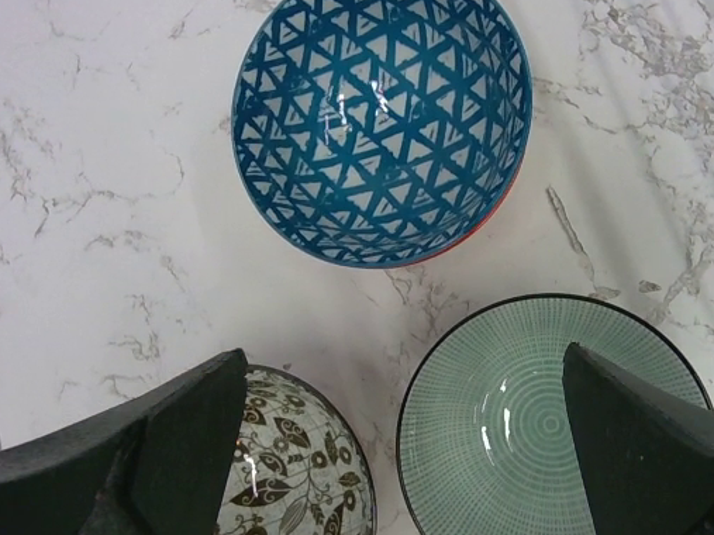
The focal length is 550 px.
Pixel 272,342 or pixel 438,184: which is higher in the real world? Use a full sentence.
Of pixel 272,342 and pixel 438,184, pixel 438,184 is higher.
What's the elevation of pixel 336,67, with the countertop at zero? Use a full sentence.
Pixel 336,67 is 4.8 centimetres above the countertop.
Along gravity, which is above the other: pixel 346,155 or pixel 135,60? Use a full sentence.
Of pixel 346,155 and pixel 135,60, pixel 346,155 is higher.
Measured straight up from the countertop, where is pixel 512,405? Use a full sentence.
Pixel 512,405 is 1.7 centimetres above the countertop.
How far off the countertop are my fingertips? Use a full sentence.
To bring its tips level with the countertop, the hand must descend 11.9 centimetres.
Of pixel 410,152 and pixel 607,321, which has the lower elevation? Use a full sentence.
The one that's lower is pixel 410,152.
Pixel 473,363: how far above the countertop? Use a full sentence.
Measured up from the countertop, pixel 473,363 is at 4.5 centimetres.
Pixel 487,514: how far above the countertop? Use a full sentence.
Relative to the countertop, the height of pixel 487,514 is 2.8 centimetres.
